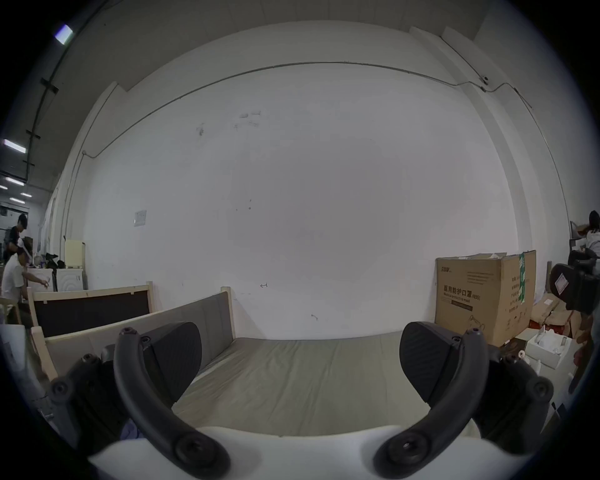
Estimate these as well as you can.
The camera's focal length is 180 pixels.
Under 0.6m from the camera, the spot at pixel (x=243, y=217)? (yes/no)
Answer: no
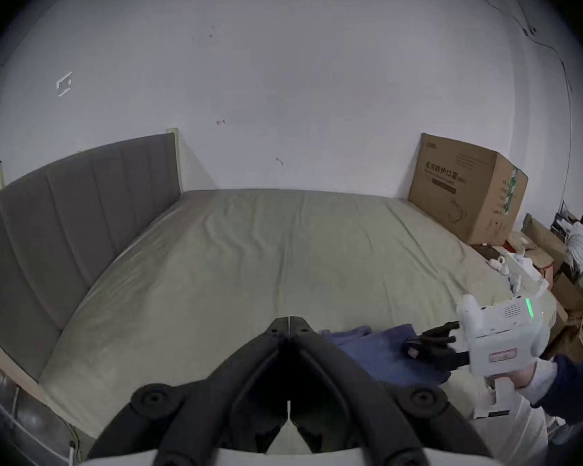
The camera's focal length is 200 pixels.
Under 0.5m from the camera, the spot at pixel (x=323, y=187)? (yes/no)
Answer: no
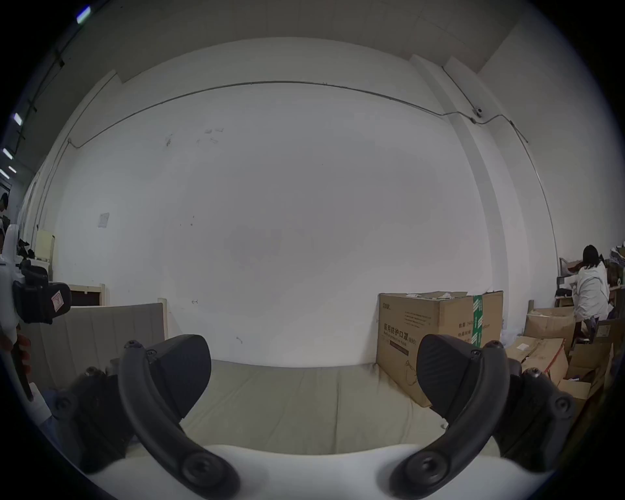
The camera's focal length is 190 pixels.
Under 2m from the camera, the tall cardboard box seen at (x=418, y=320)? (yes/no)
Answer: yes
